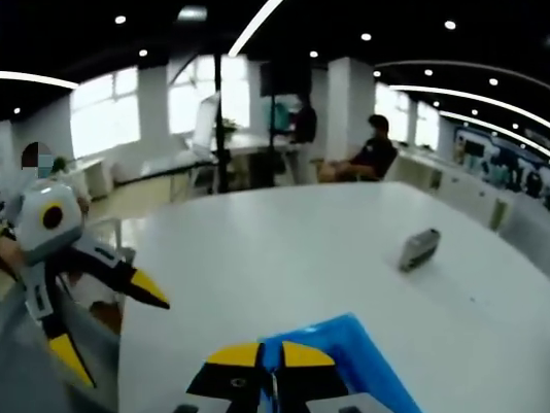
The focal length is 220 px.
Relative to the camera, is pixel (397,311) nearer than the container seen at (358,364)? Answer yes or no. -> No.
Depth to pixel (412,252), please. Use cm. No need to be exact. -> 34 cm.
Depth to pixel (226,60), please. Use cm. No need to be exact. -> 339 cm.
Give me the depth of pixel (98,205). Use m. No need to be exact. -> 2.70 m.
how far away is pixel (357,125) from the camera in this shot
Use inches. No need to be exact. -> 138 in.
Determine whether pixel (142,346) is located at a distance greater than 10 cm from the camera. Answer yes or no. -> Yes.
